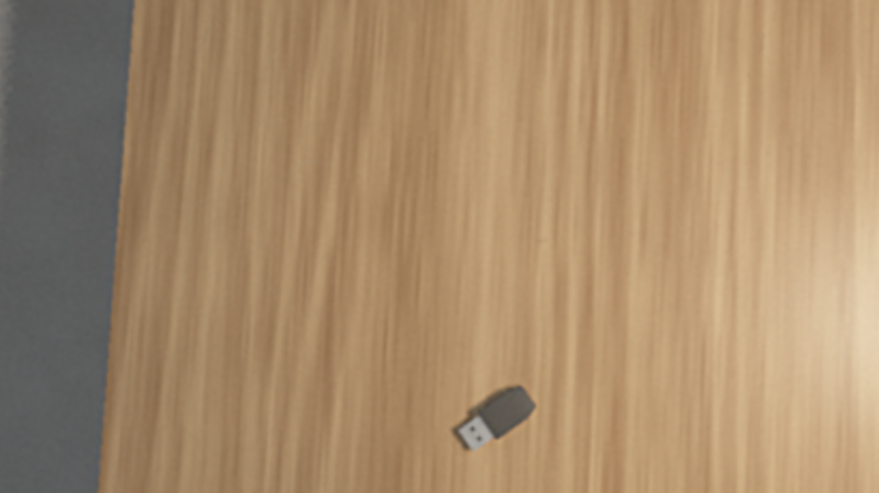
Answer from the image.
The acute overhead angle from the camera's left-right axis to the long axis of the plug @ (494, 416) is 35°.
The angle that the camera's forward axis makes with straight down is 13°.
